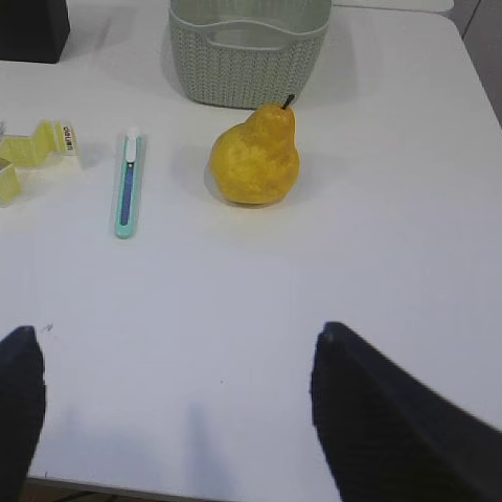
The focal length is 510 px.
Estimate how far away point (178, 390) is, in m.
0.339
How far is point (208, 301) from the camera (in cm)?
38.2
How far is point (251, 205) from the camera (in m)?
0.444
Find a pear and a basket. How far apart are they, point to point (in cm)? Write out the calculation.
Pear: at (254, 159), depth ≈ 40.3 cm
Basket: at (247, 53), depth ≈ 46.4 cm
Offset across the image ≈ 10.3 cm
Depth offset = 46.4 - 40.3 = 6.1 cm
Straight-line distance = √(offset across the image² + depth offset²) = √(10.3² + 6.1²) = 12.0 cm
